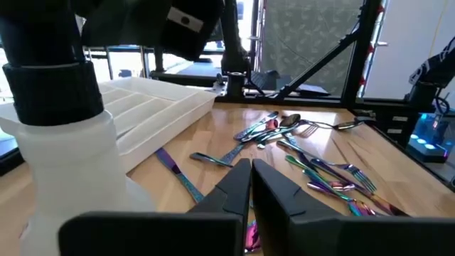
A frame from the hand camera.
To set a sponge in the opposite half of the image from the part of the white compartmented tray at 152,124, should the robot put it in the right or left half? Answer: Right
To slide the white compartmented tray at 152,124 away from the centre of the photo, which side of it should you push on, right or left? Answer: Right
